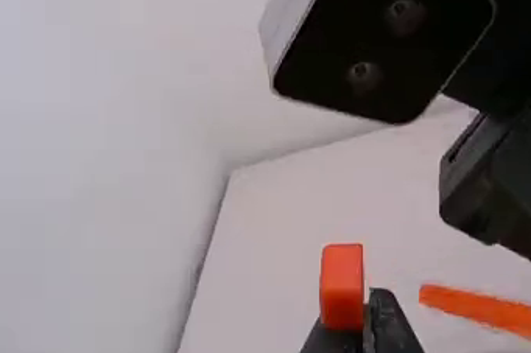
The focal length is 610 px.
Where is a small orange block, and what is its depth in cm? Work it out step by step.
Position in the image: (341, 263)
Opposite edges: (341, 244), (341, 328)
Size in pixels = 328 - 244 = 84 px
Real size ≈ 1.1 cm
Depth = focal length · real size / size in pixels = 610 · 1.1 / 84 = 8.0 cm
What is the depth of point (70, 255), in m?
0.576
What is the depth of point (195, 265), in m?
0.822
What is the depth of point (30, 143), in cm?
56.7
